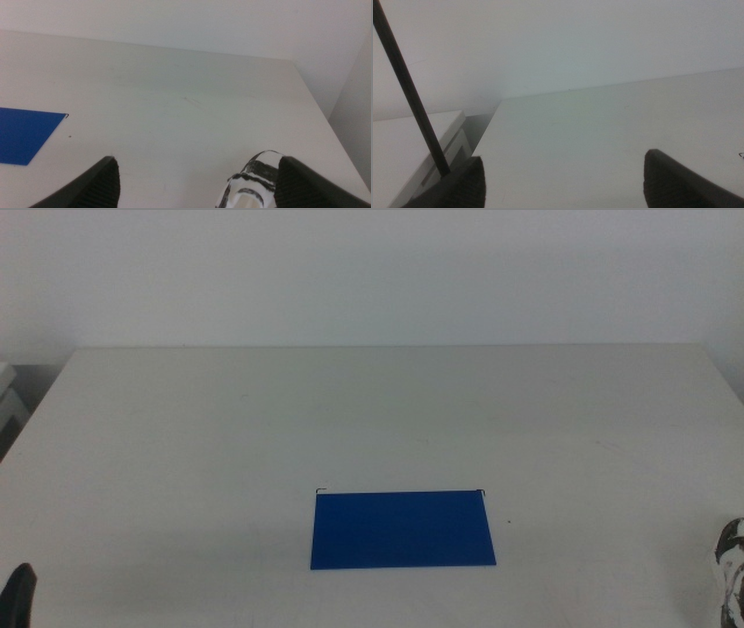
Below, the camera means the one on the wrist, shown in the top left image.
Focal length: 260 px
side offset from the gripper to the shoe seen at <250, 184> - Right 4.5 cm
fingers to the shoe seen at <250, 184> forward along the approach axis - 7.1 cm
